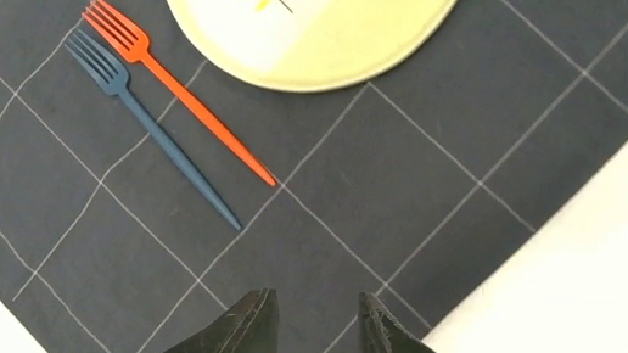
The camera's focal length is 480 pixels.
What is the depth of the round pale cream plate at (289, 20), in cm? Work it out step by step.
Physical size ≈ 17.2 cm
Opposite edges: (178, 20), (441, 20)
Size in the image = 441 - 178 = 263 px
Distance = focal length × physical size / size in the image = 480 × 17.2 / 263 = 31.4 cm
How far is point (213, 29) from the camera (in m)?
0.32
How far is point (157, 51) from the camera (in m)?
0.33
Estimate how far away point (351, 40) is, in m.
0.30
